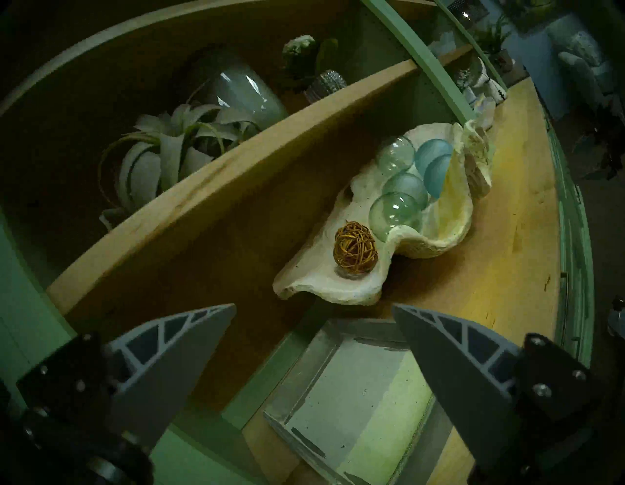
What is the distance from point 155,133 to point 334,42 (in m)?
0.398

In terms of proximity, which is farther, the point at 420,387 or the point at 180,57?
the point at 180,57

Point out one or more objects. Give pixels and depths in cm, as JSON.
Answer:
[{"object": "bowl", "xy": [324, 288], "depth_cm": 35.6}]

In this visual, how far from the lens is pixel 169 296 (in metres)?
0.437

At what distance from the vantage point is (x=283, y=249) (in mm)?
571

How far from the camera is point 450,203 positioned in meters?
0.377

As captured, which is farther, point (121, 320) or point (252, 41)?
point (252, 41)

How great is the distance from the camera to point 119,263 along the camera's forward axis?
19.2cm

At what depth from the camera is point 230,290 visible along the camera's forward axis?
49.8cm

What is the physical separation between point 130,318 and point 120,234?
294 mm

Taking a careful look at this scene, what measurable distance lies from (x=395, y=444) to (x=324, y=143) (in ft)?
2.275

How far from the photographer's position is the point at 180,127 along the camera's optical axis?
0.297m

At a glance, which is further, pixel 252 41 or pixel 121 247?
pixel 252 41

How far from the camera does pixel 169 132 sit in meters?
0.295

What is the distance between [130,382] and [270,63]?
706 millimetres

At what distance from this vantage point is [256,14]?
36.1 cm

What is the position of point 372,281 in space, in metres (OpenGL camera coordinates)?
(0.089, -0.055, -0.342)

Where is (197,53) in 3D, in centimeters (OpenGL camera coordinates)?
(-20.0, 33.3, -35.5)
